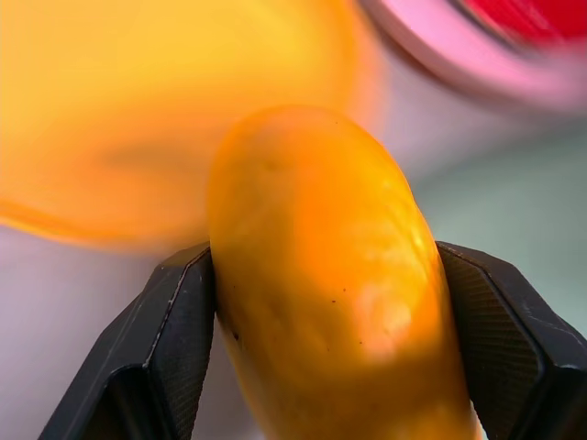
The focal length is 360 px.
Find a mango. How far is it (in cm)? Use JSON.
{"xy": [322, 274], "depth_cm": 6.9}
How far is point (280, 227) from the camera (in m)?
0.073
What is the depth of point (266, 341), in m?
0.072
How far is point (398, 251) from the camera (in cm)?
7.4
